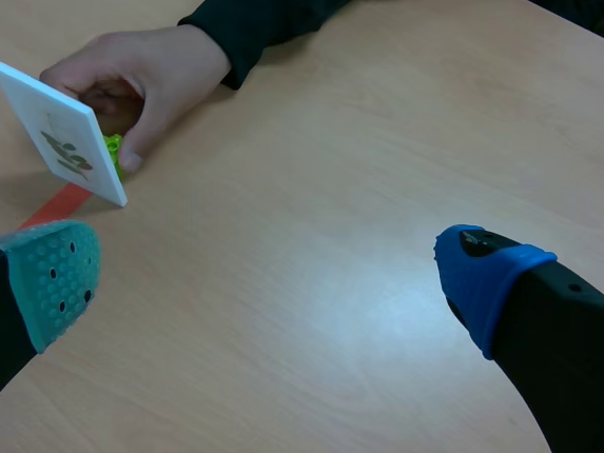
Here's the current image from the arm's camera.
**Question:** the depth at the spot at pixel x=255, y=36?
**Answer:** Roughly 13.9 inches.

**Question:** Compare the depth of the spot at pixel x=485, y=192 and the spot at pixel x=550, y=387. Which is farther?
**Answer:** The spot at pixel x=485, y=192 is further away.

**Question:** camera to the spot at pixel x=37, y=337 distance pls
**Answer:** 3.7 inches, roughly.

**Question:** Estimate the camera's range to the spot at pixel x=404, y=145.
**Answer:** 14.7 inches, roughly.

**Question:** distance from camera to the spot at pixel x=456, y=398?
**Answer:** About 11.1 inches.

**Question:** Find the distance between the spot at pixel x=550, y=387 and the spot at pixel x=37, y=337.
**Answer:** I get 4.2 inches.

